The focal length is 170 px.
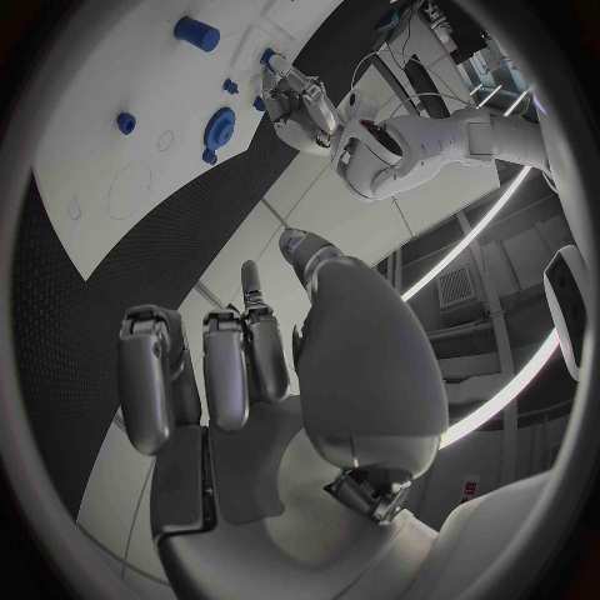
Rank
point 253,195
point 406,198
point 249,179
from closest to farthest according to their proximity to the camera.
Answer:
1. point 249,179
2. point 253,195
3. point 406,198

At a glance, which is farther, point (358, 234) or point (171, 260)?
point (358, 234)

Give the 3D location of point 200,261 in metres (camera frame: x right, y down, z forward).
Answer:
(-0.403, -0.131, 0.651)

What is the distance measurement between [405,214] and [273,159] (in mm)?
1225

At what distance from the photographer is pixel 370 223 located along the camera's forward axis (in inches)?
51.38

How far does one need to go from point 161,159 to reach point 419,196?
1.671 meters

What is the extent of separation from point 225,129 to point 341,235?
4.249 feet

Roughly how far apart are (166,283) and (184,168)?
33.2 centimetres

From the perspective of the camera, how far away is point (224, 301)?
1374 millimetres

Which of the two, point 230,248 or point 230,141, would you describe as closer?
point 230,141

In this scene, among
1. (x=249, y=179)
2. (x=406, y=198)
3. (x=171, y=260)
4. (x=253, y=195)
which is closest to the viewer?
(x=171, y=260)

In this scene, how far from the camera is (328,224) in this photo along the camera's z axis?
1.333m

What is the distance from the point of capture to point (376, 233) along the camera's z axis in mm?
1328

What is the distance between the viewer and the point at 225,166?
326 millimetres

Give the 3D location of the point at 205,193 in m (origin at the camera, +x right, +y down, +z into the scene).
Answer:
(-0.205, -0.196, 0.326)

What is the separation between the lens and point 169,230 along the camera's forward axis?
27.5cm

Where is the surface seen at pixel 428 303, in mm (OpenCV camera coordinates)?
(2144, 38, 2255)

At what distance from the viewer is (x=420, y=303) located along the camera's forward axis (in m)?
2.308

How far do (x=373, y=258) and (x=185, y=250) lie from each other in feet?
4.662

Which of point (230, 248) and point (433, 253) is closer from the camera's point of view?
point (230, 248)

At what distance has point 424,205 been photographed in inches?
44.69

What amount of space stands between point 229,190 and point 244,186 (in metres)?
0.119

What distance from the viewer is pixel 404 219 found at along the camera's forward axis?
1.249 meters
